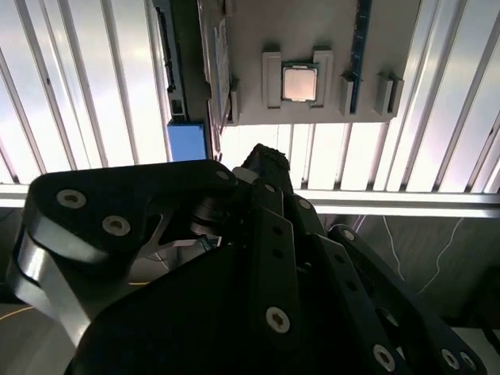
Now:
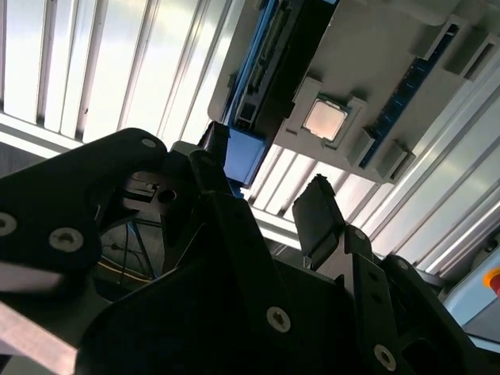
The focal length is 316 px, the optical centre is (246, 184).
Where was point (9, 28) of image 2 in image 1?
[30, 118]
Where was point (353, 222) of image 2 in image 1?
[379, 169]
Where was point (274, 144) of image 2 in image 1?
[268, 124]
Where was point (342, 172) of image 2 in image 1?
[345, 124]
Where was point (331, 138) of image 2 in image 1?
[313, 97]
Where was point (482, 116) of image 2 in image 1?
[465, 9]
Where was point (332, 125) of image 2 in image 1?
[308, 86]
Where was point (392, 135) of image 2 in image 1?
[373, 70]
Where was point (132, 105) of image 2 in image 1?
[137, 139]
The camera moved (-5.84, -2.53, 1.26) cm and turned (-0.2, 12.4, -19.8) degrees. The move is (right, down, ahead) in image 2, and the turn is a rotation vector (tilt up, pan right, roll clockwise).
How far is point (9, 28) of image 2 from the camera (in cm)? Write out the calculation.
In image 1: (30, 118)
Lens distortion: small
Without the rotation = (30, 118) rotated by (0.2, -12.4, 19.8) degrees = (-43, 9)
Shift in x = -43 - 9 = -52 px
Pixels from centre = -43 - 246 = -289 px
Depth = (focal length × move right - pixels from centre × move ahead) / shift = (316 × (-5.84) - (-289) × 1.26) / (-52) = (-1845.44 - (-364.14)) / (-52) = -1481.3 / (-52) = 28.5 cm
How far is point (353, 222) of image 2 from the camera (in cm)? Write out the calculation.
In image 1: (379, 169)
Lens distortion: small
Without the rotation = (379, 169) rotated by (0.2, -12.4, 19.8) degrees = (303, 201)
Shift in x = 303 - 353 = -50 px
Pixels from centre = 303 - 246 = 57 px
Depth = (focal length × move right - pixels from centre × move ahead) / shift = (316 × (-5.84) - 57 × 1.26) / (-50) = (-1845.44 - 71.82) / (-50) = -1917.26 / (-50) = 38.3 cm
